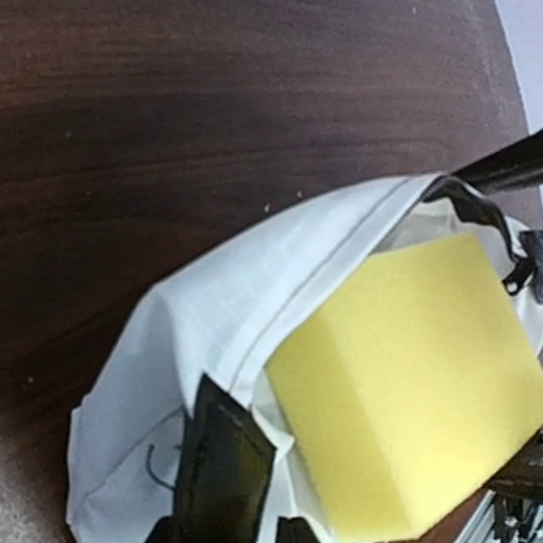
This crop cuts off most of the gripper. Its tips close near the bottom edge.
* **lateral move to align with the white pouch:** 0.3cm left
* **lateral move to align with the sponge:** 4.4cm right
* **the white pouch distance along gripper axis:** 1.9cm
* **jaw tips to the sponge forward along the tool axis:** 3.7cm
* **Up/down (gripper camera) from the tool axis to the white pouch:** up
